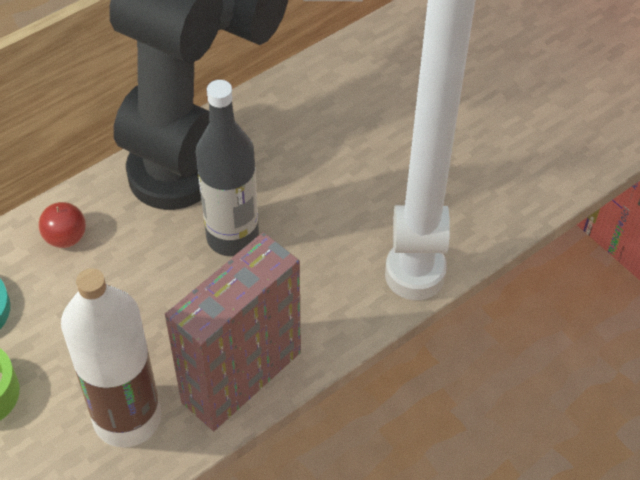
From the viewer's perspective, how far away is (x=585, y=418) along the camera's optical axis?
224.3 centimetres

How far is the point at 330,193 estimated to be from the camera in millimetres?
1715

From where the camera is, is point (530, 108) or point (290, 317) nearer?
point (290, 317)

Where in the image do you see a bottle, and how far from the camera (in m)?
(111, 361), 1.302 m

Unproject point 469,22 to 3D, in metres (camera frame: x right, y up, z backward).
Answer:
(0.155, 0.226, -1.211)

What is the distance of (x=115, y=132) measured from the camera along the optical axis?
64.09 inches

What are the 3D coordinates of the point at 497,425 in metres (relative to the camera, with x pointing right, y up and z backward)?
(0.340, -0.355, -2.233)

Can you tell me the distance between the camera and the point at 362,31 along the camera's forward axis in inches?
75.42

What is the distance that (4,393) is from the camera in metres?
1.464

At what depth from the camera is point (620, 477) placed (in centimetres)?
217.1

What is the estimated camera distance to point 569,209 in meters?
1.700

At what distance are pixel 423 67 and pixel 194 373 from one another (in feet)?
1.482

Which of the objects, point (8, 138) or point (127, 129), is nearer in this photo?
point (127, 129)

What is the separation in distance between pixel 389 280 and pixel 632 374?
89.7 centimetres

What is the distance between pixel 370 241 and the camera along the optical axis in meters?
1.664

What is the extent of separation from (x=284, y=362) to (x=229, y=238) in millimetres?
198

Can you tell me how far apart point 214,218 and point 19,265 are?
29.0 cm

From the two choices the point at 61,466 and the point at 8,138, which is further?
the point at 8,138
